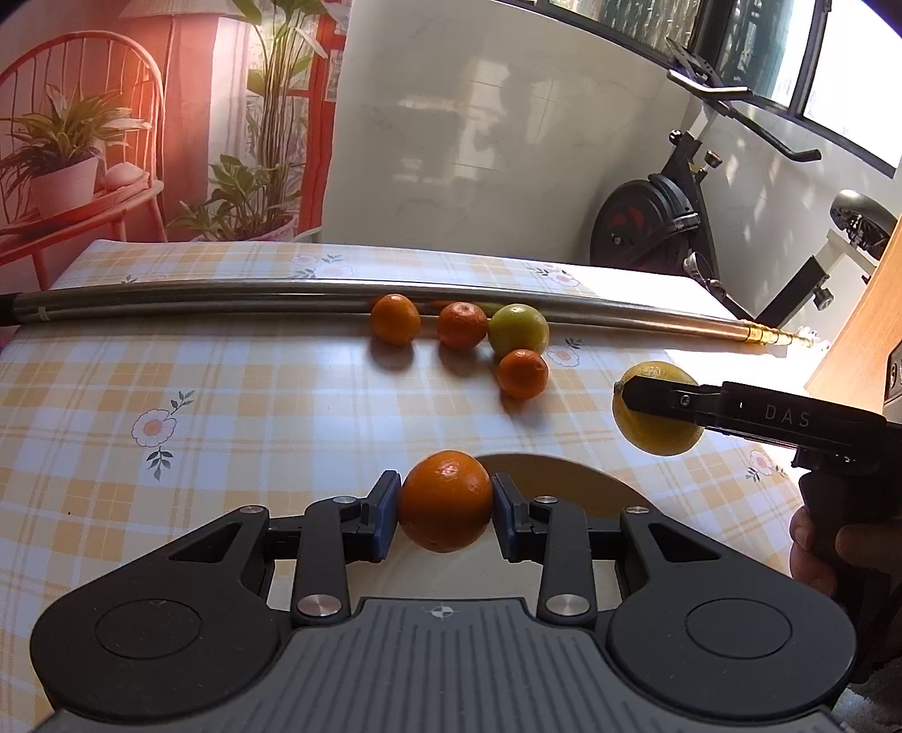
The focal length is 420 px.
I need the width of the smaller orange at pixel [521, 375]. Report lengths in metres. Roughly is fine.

0.04 metres

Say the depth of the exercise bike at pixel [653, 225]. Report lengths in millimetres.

1137 millimetres

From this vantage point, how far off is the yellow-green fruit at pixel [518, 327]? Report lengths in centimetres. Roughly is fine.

31 centimetres

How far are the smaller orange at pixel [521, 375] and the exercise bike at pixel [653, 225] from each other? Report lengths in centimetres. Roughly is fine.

114 centimetres

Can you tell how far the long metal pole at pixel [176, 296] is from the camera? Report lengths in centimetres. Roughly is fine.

29 centimetres

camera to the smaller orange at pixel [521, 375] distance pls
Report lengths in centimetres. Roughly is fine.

29 centimetres

